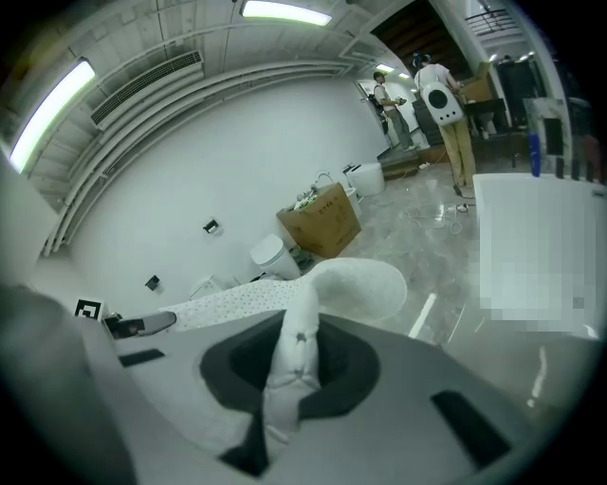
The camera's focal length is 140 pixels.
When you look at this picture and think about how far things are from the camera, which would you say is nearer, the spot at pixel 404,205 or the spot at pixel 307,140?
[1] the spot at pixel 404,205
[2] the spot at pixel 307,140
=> [1]
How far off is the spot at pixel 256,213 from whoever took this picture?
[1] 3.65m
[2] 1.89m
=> [2]
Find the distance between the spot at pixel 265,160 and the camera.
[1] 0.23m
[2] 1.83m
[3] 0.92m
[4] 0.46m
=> [2]
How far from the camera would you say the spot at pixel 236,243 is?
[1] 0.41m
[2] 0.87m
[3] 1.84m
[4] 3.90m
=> [3]
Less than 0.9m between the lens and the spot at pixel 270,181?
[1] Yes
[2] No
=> [2]
